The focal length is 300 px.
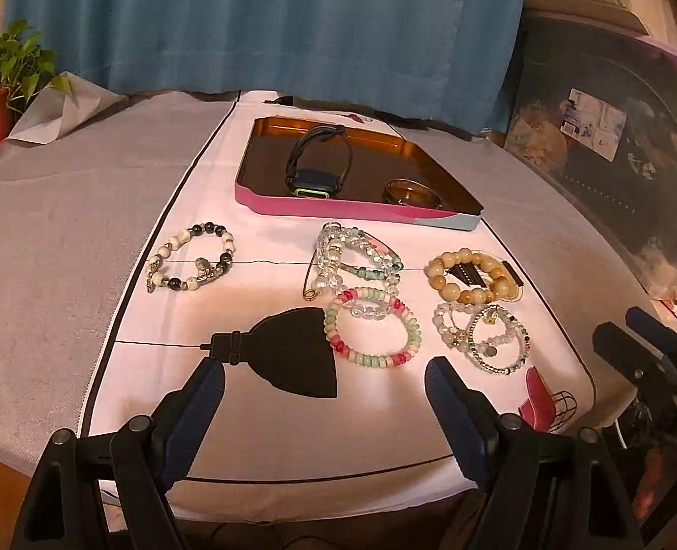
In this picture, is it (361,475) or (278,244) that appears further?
(278,244)

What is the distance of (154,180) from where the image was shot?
10.08 inches

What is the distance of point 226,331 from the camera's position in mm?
151

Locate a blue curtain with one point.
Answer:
(268,18)

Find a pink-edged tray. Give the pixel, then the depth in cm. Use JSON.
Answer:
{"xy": [327, 208], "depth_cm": 24.5}

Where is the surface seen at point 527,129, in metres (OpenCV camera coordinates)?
(0.482, -0.367, 0.595)

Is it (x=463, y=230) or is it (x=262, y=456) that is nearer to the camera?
(x=262, y=456)

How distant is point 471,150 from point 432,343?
57.5 centimetres

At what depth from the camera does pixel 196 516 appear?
0.083 metres

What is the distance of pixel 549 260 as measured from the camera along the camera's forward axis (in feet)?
0.961

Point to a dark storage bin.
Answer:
(622,151)

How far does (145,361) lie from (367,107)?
667 mm

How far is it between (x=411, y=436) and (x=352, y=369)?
1.82 inches

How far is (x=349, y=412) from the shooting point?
13.1 cm

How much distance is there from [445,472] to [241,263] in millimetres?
172

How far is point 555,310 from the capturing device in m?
0.225

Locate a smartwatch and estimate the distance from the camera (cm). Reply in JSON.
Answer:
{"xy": [319, 161], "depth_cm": 34.9}

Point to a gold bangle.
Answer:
(413,192)

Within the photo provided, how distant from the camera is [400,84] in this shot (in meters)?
0.522

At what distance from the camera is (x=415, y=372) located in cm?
15.5

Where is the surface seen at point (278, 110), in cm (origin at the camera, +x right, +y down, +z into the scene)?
(-11.5, -32.7, 53.0)

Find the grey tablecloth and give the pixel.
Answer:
(31, 220)

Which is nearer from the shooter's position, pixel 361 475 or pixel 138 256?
pixel 361 475
